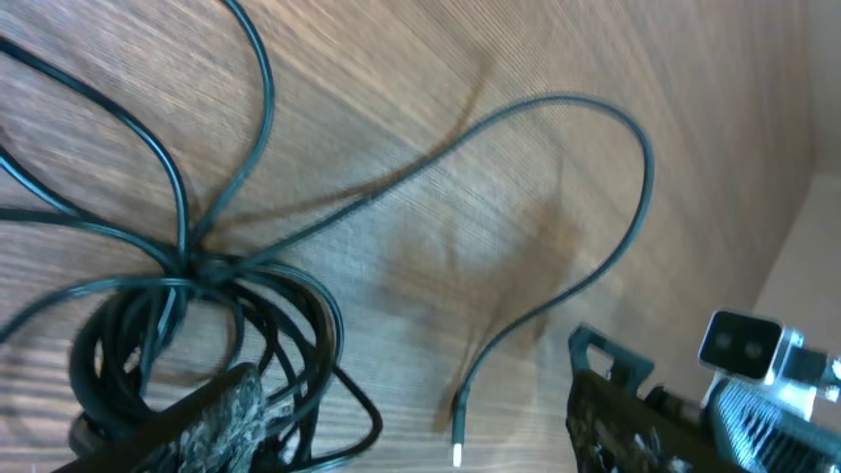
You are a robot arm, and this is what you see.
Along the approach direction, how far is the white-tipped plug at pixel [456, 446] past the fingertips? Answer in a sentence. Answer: Counting only the direction the gripper points, the white-tipped plug at pixel [456, 446] is ahead of the jaw tips by 0.123 m.
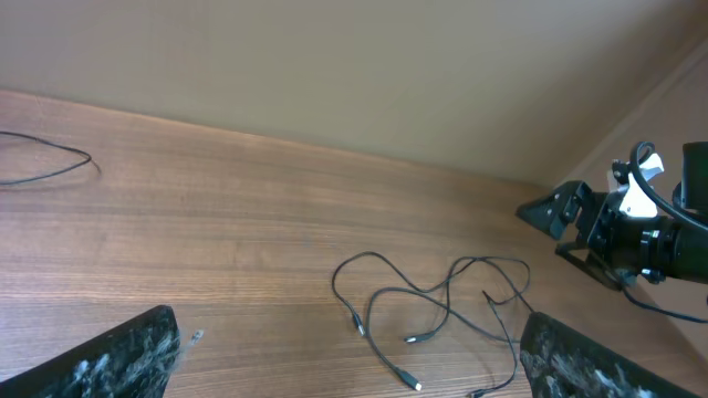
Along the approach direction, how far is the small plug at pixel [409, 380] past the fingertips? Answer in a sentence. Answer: Counting only the direction the gripper points, the small plug at pixel [409, 380] is ahead of the jaw tips by 0.246 m.
